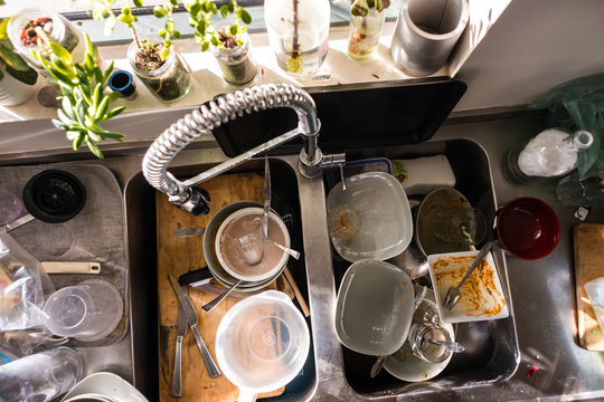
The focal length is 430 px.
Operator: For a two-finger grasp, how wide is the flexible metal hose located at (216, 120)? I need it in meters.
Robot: about 0.029 m
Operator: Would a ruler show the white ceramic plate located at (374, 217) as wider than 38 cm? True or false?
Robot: false
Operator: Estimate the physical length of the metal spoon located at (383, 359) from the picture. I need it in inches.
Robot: about 7.9 in
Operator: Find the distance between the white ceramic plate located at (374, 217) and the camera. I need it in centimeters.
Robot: about 88.0 cm
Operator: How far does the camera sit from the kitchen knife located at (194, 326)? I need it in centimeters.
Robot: about 83.5 cm
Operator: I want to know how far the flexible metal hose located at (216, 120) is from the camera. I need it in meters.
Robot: about 0.540 m
